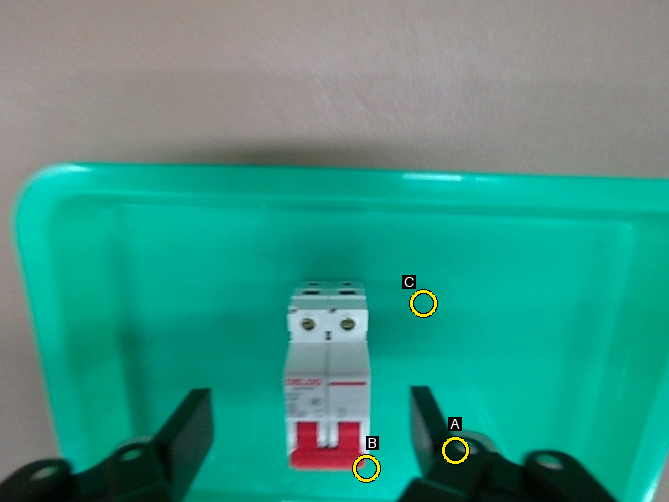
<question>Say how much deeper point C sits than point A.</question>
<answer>115 millimeters.</answer>
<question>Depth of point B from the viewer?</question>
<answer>257 millimeters.</answer>
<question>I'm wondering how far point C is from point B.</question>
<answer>118 millimeters.</answer>
